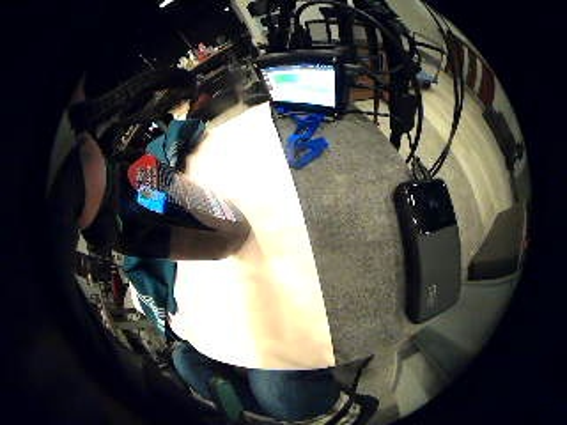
Input: How far does the camera sit from the point at (390,188)?
Output: 129 millimeters
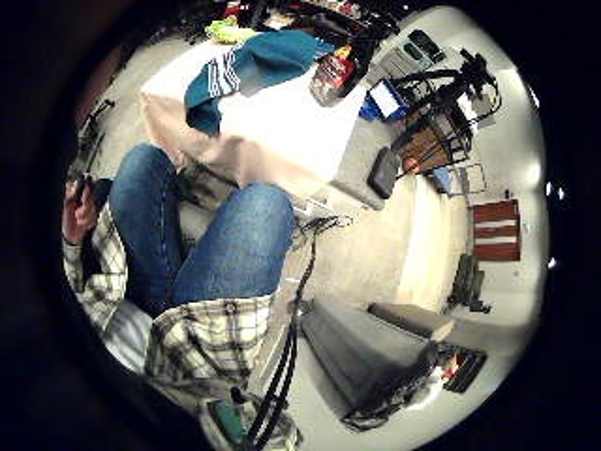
Input: How far does the camera sit from the point at (404,318)?
Output: 627 millimeters
